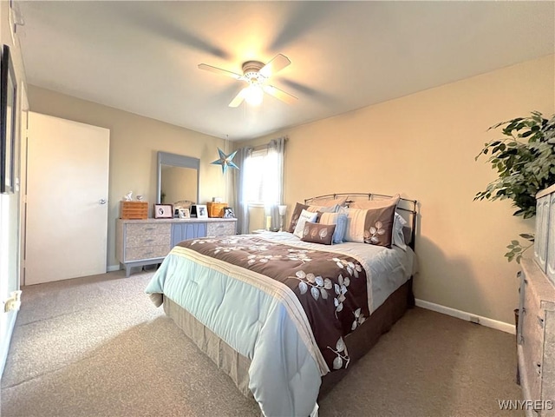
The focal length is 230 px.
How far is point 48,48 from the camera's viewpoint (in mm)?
2203

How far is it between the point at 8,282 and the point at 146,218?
207cm

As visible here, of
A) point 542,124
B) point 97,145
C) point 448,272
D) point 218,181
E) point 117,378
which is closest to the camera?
point 117,378

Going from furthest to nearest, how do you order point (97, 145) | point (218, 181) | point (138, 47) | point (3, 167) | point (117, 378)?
1. point (218, 181)
2. point (97, 145)
3. point (138, 47)
4. point (117, 378)
5. point (3, 167)

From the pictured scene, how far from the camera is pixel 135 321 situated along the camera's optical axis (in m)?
2.17

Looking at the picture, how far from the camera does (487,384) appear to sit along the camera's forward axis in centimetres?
151

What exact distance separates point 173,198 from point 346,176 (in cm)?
309

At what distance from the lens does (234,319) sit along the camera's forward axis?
1.38 m

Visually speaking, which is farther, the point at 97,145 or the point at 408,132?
the point at 97,145

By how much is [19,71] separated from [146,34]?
1377 mm

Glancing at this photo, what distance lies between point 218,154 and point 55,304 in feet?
11.4

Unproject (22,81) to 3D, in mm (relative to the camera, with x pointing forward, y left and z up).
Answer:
(2389, 2625, 1306)

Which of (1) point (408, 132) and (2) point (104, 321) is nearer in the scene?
(2) point (104, 321)

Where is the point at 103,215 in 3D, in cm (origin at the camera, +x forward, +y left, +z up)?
(348, 261, -11)

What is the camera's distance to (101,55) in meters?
2.27

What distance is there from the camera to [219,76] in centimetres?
257

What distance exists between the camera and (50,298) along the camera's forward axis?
2582 mm

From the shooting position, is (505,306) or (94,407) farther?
(505,306)

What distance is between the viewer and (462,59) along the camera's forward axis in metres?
2.17

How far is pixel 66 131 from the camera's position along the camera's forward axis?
3.16m

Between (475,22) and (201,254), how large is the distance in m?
2.75

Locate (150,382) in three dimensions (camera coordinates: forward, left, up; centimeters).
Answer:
(145, 79, -108)

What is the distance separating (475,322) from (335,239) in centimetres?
161
